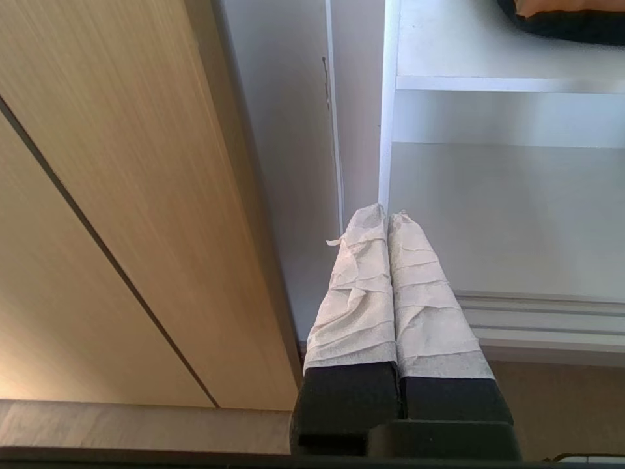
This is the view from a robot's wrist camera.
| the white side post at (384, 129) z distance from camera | 39.9 centimetres. |
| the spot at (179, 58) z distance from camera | 24.3 centimetres. |
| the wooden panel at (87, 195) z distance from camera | 32.2 centimetres. |
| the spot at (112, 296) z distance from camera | 41.7 centimetres. |
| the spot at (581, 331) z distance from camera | 77.5 centimetres. |
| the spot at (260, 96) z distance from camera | 38.2 centimetres. |
